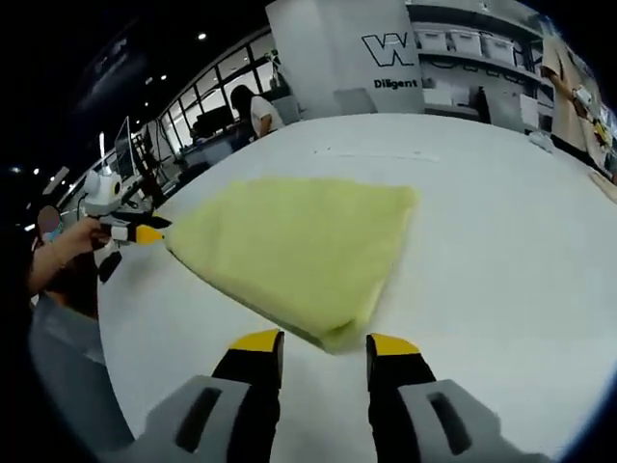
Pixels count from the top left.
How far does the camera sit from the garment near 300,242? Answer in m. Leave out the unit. 0.20
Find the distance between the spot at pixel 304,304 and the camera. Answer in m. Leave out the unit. 0.15
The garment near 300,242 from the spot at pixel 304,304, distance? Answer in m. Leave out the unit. 0.07
